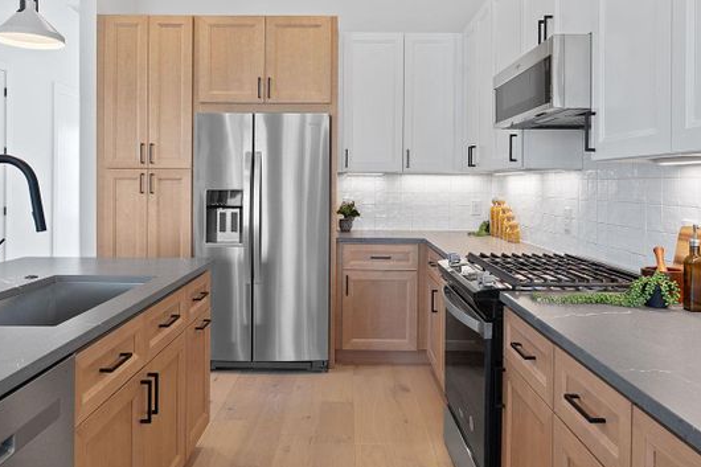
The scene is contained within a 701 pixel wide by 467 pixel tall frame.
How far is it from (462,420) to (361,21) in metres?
3.15

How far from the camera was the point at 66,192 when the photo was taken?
6.99 metres

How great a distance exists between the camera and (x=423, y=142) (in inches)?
164

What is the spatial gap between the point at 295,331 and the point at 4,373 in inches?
110

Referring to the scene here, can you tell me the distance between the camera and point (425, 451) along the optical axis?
2796 mm

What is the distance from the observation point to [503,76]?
260 centimetres

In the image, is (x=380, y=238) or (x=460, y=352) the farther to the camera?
(x=380, y=238)

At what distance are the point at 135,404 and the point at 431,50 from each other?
3253 millimetres

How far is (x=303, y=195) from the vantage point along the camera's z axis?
3.77m

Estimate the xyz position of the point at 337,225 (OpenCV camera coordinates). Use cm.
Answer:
(-9, -7, 413)

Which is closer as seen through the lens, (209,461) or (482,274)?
(482,274)

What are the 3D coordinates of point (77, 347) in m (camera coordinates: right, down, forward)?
(-0.65, 0.27, 1.35)

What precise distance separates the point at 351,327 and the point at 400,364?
0.46 metres

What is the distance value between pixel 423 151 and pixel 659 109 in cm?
265

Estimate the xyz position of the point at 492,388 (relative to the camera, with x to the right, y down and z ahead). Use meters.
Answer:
(0.51, 0.55, 2.04)

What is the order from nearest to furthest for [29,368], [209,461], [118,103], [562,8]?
[29,368]
[562,8]
[209,461]
[118,103]

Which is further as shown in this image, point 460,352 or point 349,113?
point 349,113

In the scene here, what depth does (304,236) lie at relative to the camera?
380cm

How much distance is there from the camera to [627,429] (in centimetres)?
116

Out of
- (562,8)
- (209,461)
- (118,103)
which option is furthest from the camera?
(118,103)

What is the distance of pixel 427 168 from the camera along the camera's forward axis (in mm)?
4173

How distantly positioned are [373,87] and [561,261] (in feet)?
6.79

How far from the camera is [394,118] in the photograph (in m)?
4.14
